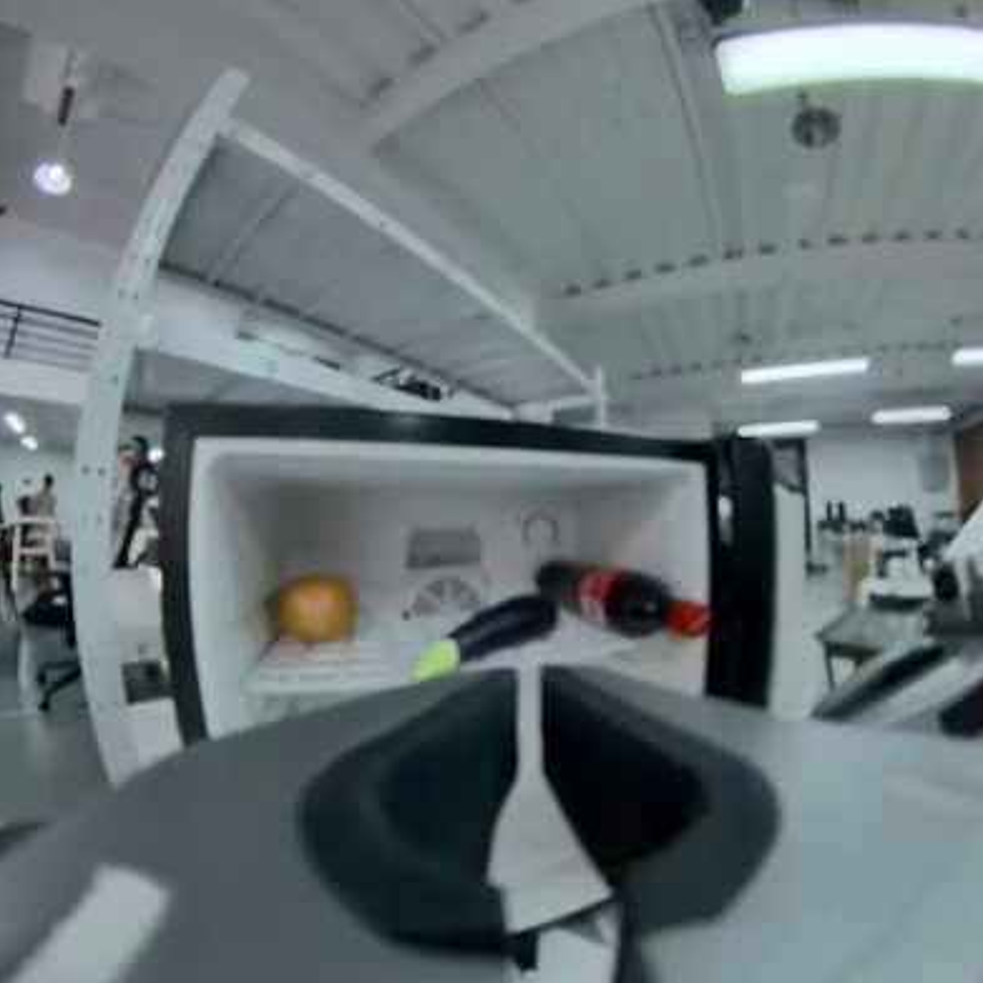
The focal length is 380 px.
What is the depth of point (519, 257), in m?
2.251
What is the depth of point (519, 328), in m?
1.267
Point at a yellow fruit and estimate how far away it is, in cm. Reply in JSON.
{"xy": [315, 607], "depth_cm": 28.0}
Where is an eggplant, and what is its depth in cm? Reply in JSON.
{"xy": [516, 622], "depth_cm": 30.0}
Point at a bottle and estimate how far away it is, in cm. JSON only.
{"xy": [629, 602], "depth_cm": 30.5}
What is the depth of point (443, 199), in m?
1.641
